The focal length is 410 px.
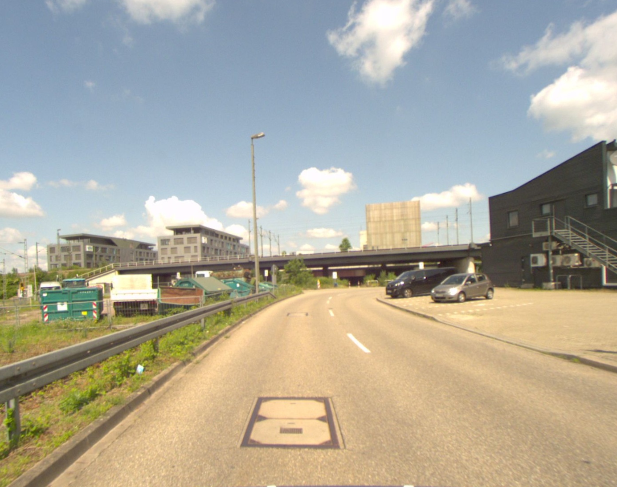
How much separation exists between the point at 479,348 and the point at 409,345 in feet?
5.30

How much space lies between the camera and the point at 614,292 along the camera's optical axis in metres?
24.9

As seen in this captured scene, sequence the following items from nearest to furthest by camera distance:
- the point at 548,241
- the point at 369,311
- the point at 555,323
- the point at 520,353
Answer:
the point at 520,353 → the point at 555,323 → the point at 369,311 → the point at 548,241

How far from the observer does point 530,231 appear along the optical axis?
30.8 meters

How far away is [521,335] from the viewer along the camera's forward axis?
38.9 feet

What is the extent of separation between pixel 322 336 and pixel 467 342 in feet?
13.1

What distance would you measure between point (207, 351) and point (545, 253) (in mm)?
26940

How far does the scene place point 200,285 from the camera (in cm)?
2006

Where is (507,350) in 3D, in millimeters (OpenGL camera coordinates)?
(4639, -2585, -9881)

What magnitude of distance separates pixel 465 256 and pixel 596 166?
173 ft

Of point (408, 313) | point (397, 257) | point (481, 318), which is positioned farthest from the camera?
point (397, 257)

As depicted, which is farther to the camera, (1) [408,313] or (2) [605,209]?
(2) [605,209]

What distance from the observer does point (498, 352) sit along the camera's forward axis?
31.4 feet

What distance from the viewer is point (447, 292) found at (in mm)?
21789

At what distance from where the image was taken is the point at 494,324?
14.3 meters

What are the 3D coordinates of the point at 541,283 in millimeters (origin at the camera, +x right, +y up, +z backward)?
(15972, -2970, -29660)

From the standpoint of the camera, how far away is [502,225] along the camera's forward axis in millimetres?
33384

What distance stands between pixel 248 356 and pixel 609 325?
11.1 m

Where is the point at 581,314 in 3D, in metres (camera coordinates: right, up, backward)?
(10.13, -2.77, -16.09)

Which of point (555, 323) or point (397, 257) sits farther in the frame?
point (397, 257)

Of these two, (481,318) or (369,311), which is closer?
(481,318)

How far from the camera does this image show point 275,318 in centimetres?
1843

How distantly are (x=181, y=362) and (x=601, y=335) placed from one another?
1070 cm
